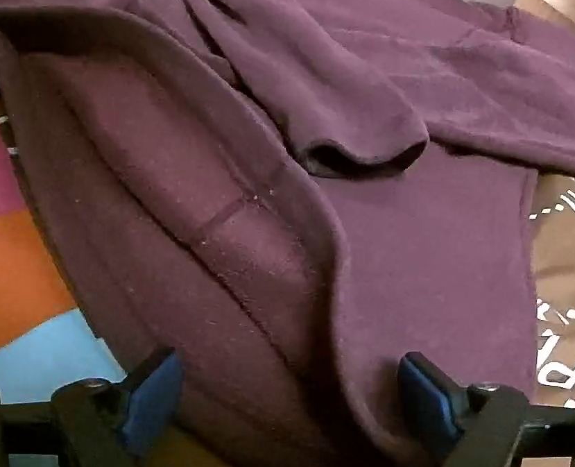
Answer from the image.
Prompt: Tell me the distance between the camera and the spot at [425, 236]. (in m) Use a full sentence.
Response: The camera sees the spot at [425, 236] at a depth of 0.215m.

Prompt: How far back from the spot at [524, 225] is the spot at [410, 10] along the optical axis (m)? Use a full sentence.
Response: How much farther the spot at [410, 10] is than the spot at [524, 225] from the camera: 0.157m.

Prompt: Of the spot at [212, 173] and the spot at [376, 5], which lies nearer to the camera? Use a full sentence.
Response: Between the spot at [376, 5] and the spot at [212, 173], the nearer to the camera turns out to be the spot at [212, 173].

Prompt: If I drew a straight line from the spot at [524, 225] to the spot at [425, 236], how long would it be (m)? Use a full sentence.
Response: The Euclidean distance from the spot at [524, 225] to the spot at [425, 236] measures 0.067m.

